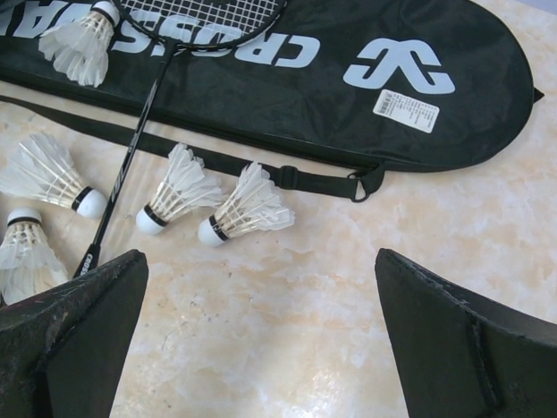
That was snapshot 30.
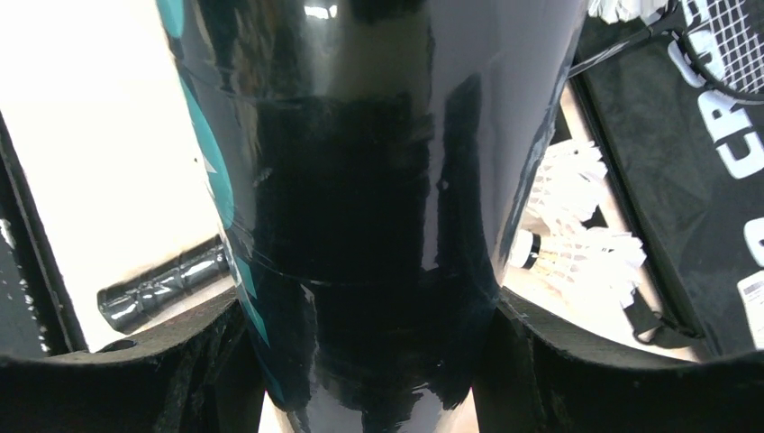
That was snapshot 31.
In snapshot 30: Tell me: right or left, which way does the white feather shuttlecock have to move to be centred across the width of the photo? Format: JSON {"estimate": "right"}
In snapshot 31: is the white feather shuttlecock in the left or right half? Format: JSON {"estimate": "right"}
